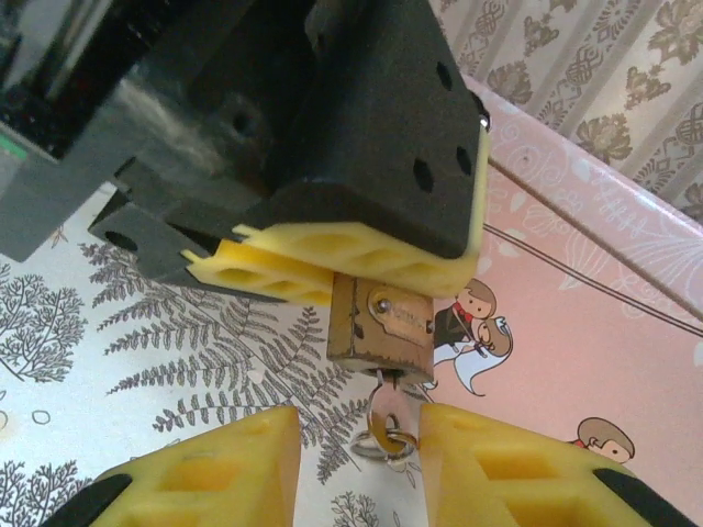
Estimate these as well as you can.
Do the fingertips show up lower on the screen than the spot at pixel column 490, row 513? No.
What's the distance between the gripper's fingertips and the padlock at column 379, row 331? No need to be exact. About 1 inch.
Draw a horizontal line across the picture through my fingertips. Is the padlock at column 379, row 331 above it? Yes.
